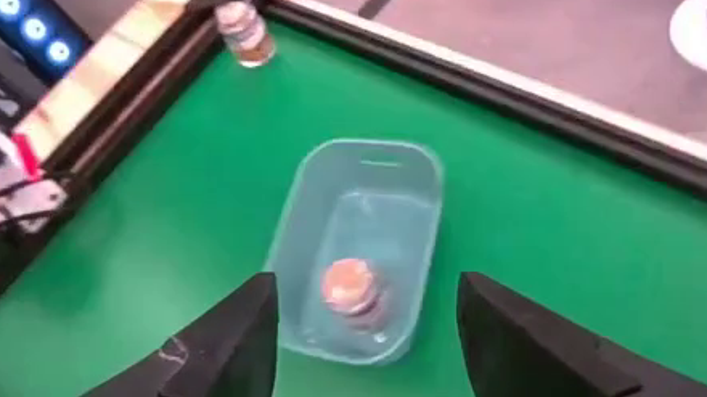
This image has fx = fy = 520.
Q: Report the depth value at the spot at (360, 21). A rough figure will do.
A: About 0.53 metres.
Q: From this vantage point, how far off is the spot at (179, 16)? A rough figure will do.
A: About 0.60 metres.
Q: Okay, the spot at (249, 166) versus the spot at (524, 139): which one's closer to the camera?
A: The spot at (524, 139).
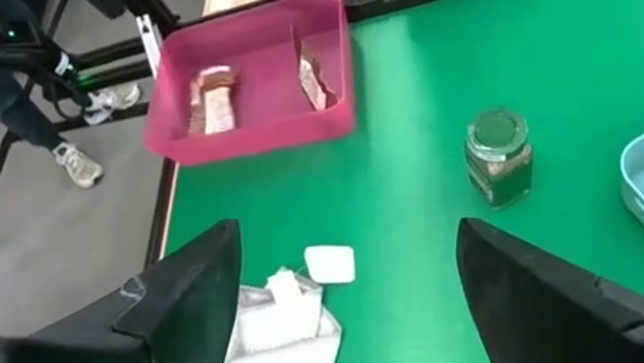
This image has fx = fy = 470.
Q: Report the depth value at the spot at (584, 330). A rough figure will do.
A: About 0.07 metres.
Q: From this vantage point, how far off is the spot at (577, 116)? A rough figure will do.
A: About 0.46 metres.
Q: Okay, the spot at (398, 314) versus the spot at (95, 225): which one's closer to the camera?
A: The spot at (398, 314).
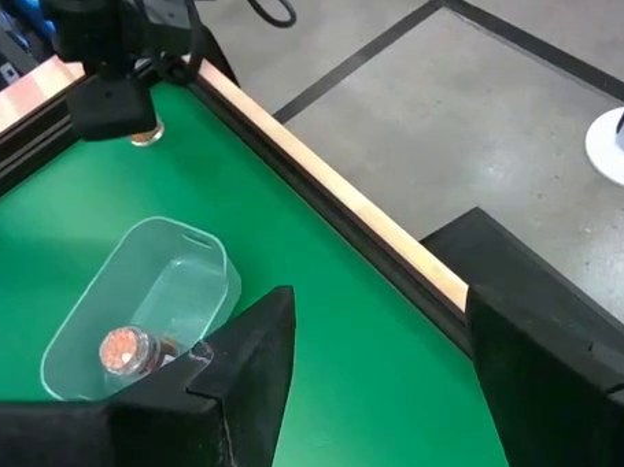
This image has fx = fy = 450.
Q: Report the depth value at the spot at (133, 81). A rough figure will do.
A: About 0.39 metres.
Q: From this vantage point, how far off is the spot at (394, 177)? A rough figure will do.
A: About 1.43 metres.
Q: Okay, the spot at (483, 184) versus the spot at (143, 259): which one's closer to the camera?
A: The spot at (143, 259).
